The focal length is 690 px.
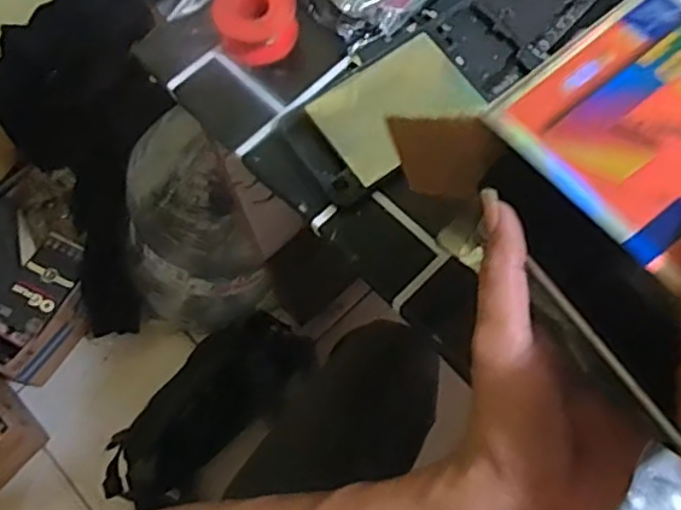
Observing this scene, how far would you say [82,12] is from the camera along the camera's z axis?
1072 millimetres

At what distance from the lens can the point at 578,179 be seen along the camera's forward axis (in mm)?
268

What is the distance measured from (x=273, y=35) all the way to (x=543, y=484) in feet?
1.09

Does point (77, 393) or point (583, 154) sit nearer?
point (583, 154)

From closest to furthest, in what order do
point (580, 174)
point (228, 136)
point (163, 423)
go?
point (580, 174) < point (228, 136) < point (163, 423)

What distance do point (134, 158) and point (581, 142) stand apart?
77.6 centimetres

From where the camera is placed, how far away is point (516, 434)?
0.27 metres

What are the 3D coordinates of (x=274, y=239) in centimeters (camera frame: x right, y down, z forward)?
(-8.5, -2.1, 90.0)

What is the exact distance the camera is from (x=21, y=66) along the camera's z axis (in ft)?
3.54

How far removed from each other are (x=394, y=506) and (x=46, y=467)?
986 millimetres

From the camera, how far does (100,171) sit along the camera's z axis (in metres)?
1.16

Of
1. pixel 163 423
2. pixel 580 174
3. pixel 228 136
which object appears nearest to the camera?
pixel 580 174

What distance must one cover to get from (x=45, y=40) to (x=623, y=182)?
103.5 centimetres

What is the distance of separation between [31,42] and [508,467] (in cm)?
105.0

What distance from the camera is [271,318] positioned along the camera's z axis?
111.9cm

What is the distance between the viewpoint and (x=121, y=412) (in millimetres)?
1144

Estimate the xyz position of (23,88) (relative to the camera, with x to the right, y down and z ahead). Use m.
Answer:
(-0.504, -0.265, 1.098)

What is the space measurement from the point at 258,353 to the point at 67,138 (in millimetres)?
498

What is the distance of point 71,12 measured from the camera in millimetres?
1068

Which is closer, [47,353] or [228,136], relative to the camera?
[228,136]

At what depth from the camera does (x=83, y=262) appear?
1119 millimetres

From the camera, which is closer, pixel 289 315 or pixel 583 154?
pixel 583 154

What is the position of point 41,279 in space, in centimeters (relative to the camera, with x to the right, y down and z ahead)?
(-47.2, 3.8, 109.8)
